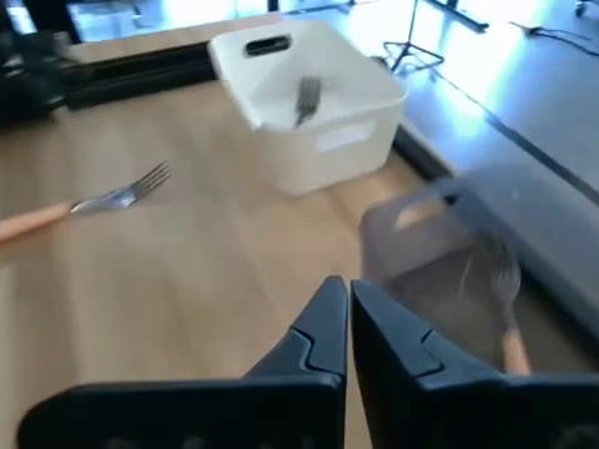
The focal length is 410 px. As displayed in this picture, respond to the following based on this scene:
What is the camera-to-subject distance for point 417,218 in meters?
0.293

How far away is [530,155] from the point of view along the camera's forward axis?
1.761 m

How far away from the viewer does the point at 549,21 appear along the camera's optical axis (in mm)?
2703

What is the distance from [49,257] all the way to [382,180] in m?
0.303

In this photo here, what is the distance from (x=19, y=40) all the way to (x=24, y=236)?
10.12 inches

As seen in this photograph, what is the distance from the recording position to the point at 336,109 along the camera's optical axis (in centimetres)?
47.1

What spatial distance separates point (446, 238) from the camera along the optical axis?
1.042ft

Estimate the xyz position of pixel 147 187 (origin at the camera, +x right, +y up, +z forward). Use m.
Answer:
(-0.145, 0.035, 0.396)

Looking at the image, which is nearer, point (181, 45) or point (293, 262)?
point (293, 262)

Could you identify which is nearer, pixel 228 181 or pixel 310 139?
pixel 310 139

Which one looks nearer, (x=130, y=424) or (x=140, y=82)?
(x=130, y=424)

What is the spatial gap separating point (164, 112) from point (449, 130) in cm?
169.6

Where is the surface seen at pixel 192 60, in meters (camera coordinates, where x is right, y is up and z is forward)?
(-0.140, 0.216, 0.540)

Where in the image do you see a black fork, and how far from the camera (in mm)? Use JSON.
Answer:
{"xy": [307, 97], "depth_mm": 480}

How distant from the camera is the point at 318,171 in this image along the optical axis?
14.41 inches

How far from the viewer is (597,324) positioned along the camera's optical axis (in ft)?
0.866

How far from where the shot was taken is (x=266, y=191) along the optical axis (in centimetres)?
39.1

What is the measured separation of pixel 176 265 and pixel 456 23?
3.076m
